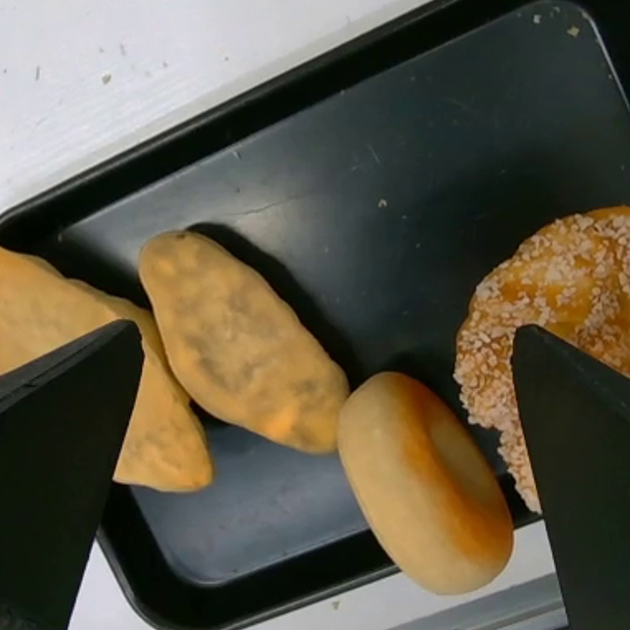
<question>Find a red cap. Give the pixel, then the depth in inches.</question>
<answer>Can't see any red cap</answer>
